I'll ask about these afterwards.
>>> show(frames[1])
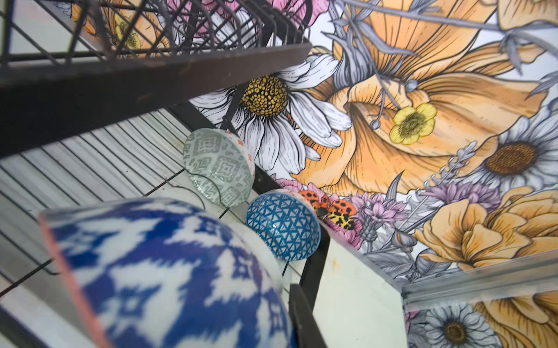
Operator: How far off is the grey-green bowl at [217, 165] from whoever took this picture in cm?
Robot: 33.6 centimeters
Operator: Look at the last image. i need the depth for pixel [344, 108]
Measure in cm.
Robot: 32.1 centimeters
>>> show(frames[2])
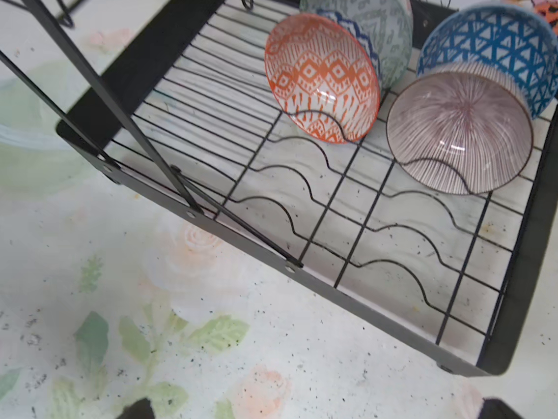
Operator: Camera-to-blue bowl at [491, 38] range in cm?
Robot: 29.7 centimeters
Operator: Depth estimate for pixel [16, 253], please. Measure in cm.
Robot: 36.5 centimeters
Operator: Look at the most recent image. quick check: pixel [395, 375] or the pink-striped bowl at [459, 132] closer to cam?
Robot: pixel [395, 375]
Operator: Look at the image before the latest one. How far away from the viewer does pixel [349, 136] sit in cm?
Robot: 34.4 centimeters
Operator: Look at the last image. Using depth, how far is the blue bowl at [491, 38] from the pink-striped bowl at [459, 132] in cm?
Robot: 8.7 centimeters
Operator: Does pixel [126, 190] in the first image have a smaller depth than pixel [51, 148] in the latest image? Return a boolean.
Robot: true
